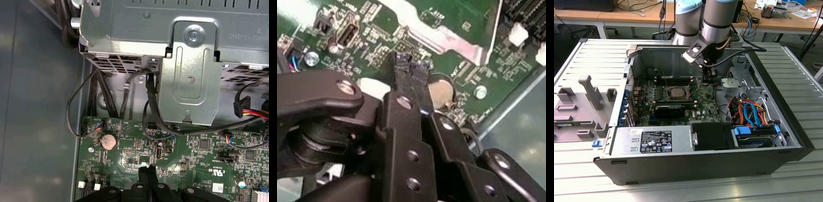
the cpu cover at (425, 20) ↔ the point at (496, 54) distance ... 4.7 cm
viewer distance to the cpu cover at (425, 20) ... 20.9 cm
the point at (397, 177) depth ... 8.6 cm
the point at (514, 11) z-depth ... 20.5 cm
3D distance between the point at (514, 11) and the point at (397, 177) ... 14.6 cm
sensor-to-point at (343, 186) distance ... 8.5 cm
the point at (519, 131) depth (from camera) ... 22.6 cm
